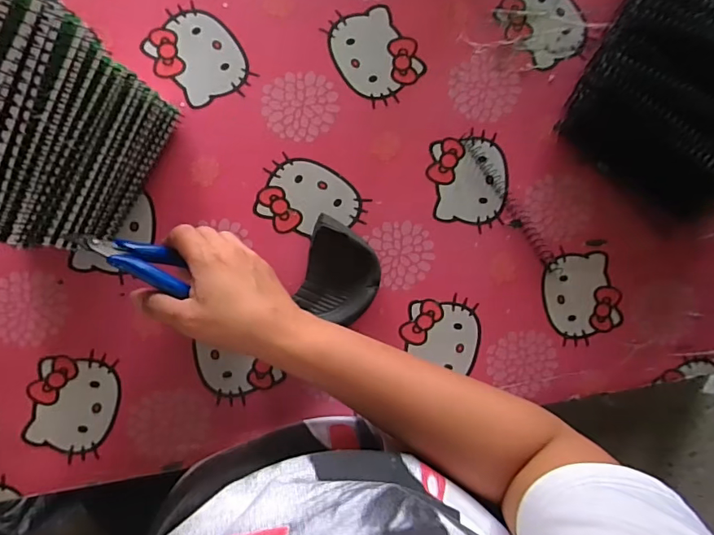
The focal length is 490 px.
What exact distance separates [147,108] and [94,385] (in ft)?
0.773

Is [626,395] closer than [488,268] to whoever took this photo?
No

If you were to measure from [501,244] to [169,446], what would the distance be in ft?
1.131

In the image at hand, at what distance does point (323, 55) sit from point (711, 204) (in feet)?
1.211

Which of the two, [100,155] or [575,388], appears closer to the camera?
[100,155]

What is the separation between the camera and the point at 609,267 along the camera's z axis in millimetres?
460

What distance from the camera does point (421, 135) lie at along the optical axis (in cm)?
44.7

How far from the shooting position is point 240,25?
0.432m

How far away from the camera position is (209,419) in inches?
16.80

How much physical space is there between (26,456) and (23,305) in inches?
5.00

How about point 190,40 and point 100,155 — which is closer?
point 100,155

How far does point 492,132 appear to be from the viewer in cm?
45.2

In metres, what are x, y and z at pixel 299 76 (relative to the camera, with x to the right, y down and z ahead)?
(-0.052, -0.171, 0.437)

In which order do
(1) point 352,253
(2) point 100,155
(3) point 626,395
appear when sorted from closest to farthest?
1. (2) point 100,155
2. (1) point 352,253
3. (3) point 626,395

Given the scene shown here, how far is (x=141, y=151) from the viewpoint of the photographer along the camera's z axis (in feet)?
1.277

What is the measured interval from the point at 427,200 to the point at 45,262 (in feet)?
1.099

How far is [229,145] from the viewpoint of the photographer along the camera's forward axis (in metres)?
0.432

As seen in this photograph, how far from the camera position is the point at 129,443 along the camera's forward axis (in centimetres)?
41.9

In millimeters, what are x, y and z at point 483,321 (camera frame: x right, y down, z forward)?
(116, 50, 451)

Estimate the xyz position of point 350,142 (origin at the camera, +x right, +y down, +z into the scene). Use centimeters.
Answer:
(-0.6, -11.3, 44.2)

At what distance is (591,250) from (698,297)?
0.116 meters

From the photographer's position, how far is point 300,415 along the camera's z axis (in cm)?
43.1

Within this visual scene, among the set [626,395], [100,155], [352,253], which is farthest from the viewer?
[626,395]
